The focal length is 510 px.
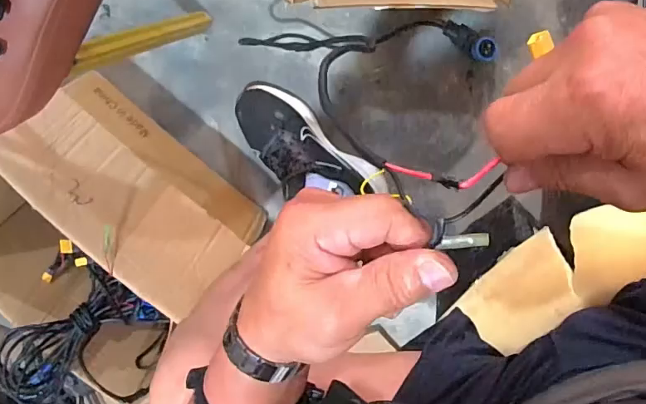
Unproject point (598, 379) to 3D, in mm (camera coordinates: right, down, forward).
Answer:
(218, 152, 356)

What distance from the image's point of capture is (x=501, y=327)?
50.5cm

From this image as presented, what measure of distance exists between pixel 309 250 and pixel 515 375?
0.996ft

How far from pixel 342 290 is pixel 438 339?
1.029ft

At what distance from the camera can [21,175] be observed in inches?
22.61

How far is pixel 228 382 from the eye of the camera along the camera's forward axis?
0.295 metres

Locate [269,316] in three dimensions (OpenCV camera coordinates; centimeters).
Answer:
(-2.7, 5.7, 24.7)

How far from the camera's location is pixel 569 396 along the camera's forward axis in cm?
36.3

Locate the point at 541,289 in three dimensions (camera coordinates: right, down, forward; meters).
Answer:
(0.218, 0.093, 0.479)

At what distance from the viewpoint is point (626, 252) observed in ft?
1.388

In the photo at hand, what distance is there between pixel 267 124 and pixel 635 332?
54.0cm

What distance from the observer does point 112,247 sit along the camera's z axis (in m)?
0.590

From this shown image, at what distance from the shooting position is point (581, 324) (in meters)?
0.418

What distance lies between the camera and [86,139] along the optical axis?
63.5 centimetres

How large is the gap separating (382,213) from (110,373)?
2.330 ft

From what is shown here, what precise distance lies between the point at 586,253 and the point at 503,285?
0.332ft

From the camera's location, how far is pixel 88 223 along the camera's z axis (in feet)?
1.940
